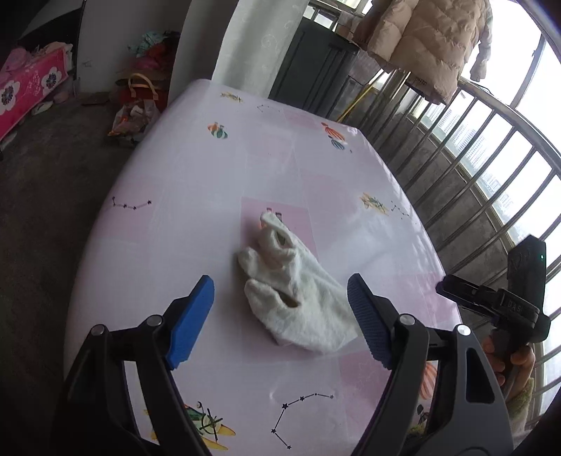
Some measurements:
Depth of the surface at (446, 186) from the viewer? Roughly 91.9 cm.
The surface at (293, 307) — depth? Roughly 17.9 cm.
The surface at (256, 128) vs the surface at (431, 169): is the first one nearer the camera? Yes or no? Yes.
